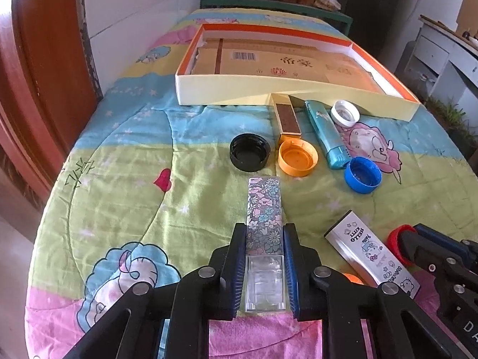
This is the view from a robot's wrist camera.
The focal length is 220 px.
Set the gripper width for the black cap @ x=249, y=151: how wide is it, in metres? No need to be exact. 0.03 metres
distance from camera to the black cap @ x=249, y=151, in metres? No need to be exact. 0.17 metres
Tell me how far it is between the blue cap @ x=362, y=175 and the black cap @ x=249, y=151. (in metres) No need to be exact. 0.09 metres
